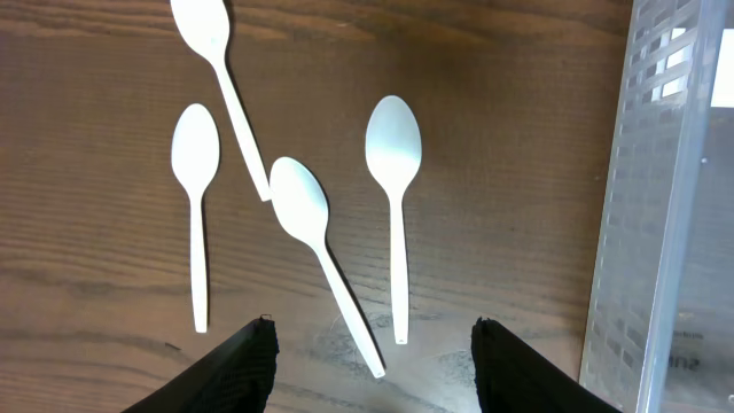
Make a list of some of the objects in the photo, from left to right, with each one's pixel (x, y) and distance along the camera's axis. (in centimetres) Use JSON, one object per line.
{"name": "white plastic spoon", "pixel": [195, 145], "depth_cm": 26.9}
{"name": "white plastic spoon", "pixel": [203, 24], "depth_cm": 26.0}
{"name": "white plastic spoon", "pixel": [299, 203], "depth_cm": 26.2}
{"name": "white plastic spoon", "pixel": [393, 146], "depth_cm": 25.0}
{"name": "clear plastic basket", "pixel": [660, 328], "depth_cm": 15.6}

